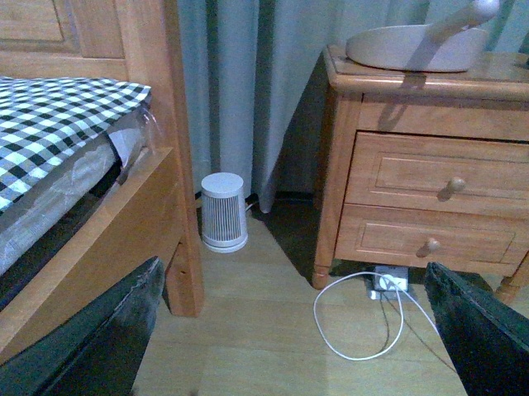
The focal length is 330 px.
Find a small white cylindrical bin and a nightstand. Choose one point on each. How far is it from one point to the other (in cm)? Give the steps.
Small white cylindrical bin: pixel (224, 211), depth ≈ 85.3 cm
Nightstand: pixel (421, 165), depth ≈ 57.4 cm
Offset across the image ≈ 38.8 cm
Depth offset = 85.3 - 57.4 = 27.9 cm
Straight-line distance = sqrt(offset across the image^2 + depth offset^2) = sqrt(38.8^2 + 27.9^2) = 47.8 cm
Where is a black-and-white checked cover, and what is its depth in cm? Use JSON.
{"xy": [50, 124], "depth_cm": 29.2}
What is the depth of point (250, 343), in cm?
68.0
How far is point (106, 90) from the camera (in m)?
0.387
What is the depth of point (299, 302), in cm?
77.1
